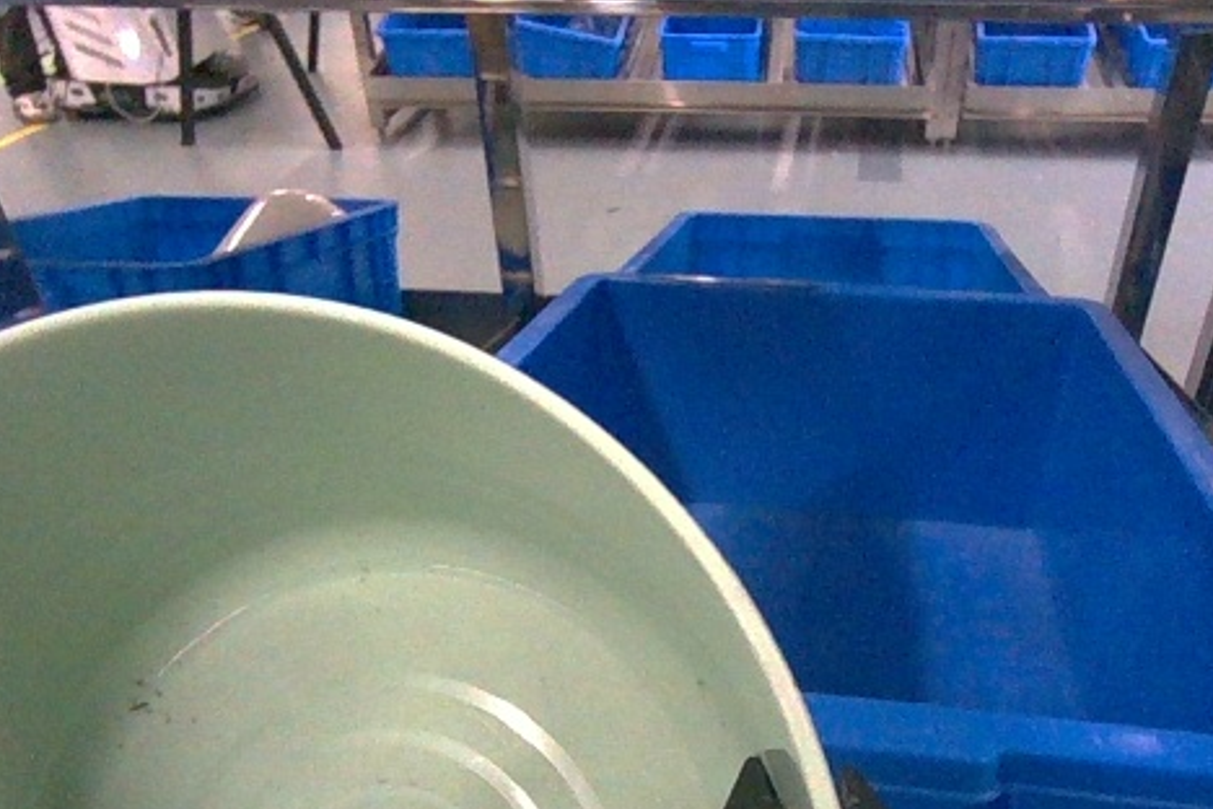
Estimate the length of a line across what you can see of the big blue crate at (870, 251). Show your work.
True size ≈ 32.9 cm
Endpoints: (653, 241), (1015, 258)
Apparent size = sqrt((1015 - 653)^2 + (258 - 241)^2) = 362 px
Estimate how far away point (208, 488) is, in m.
0.110
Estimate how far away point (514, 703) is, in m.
0.117
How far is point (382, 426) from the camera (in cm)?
9.8
